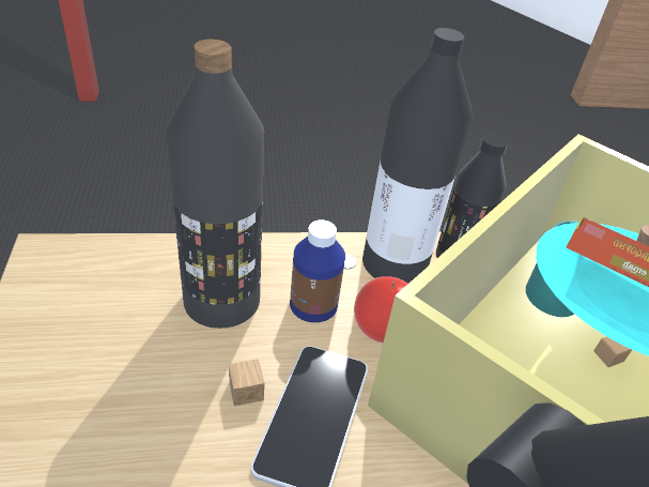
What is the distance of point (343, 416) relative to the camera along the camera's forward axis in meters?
0.598

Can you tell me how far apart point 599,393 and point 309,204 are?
1.405m

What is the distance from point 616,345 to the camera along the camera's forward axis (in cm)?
67.2

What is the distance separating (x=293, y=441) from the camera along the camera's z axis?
1.884 ft

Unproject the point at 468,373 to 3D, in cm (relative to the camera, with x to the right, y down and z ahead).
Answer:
(12.0, 10.8, 48.8)

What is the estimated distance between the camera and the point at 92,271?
726mm

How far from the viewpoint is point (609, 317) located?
57.7cm

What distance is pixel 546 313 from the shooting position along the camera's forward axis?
734 mm

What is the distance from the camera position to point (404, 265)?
28.65 inches

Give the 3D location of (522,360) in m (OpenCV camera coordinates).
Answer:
(0.230, 0.136, 0.677)

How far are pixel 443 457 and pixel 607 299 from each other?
236mm

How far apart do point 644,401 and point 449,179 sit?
333 mm

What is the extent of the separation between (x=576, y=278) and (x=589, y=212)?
0.185 m

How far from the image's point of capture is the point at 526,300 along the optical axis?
2.459 feet

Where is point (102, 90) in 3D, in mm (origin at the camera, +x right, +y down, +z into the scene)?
(-863, -595, 2381)

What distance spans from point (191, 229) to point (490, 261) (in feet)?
1.079

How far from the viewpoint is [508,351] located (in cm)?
68.4
